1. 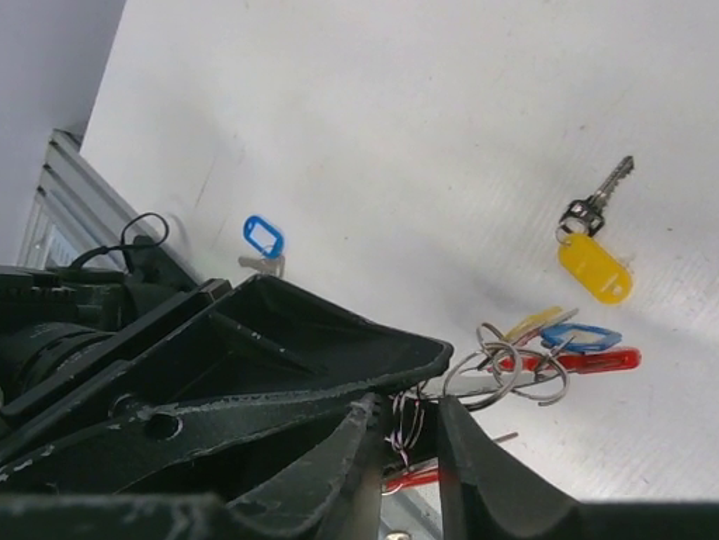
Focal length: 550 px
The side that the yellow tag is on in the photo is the right.
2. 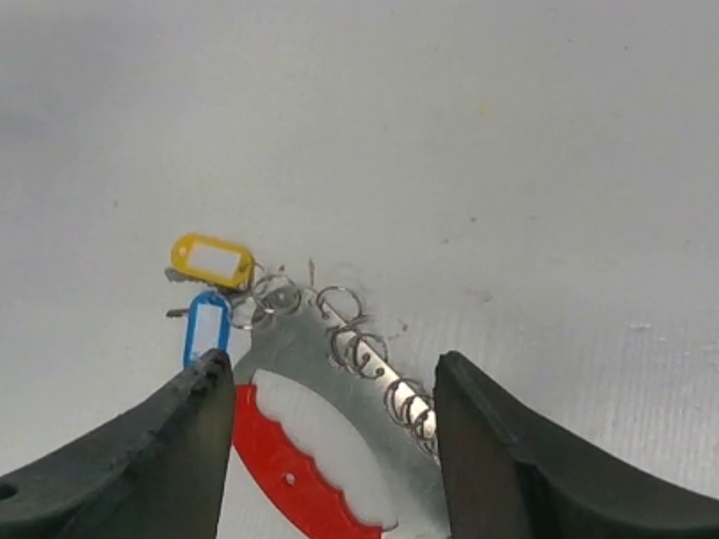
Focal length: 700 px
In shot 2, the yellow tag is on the left.
